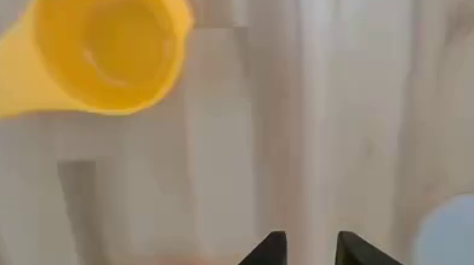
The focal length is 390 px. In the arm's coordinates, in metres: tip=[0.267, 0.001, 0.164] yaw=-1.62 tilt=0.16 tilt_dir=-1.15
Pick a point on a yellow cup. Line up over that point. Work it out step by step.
Yellow cup: at (89, 55)
Where the gripper would land: (254, 138)
Offset right in the picture: about -0.101 m
Offset up in the picture: about 0.056 m
Picture right, in the arm's axes = (cos(yaw), sin(yaw)) = (cos(-1.62), sin(-1.62)) = (-0.049, -0.999)
Picture up, in the arm's axes = (-sin(yaw), cos(yaw)) = (0.999, -0.049)
Move = offset right * picture right + offset up * picture up = -0.101 * (-0.049, -0.999) + 0.056 * (0.999, -0.049) = (0.061, 0.098) m
New position = tip + move = (0.267, 0.001) + (0.061, 0.098) = (0.328, 0.099) m
Length of the move = sqrt(0.061^2 + 0.098^2) = 0.115 m
Lined up before moving (within 0.02 m)? 0.115 >= 0.02, so no
